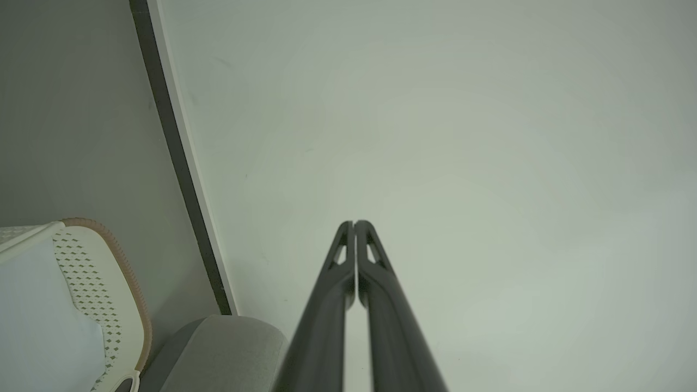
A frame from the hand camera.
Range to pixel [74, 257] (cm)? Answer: Close to 38.4 centimeters.
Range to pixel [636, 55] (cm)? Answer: Close to 56.5 centimeters.
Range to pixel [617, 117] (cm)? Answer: Close to 62.9 centimeters.
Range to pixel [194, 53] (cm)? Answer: Close to 59.6 centimeters.
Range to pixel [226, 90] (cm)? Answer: Close to 63.2 centimeters.
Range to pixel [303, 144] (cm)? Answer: Close to 69.0 centimeters.
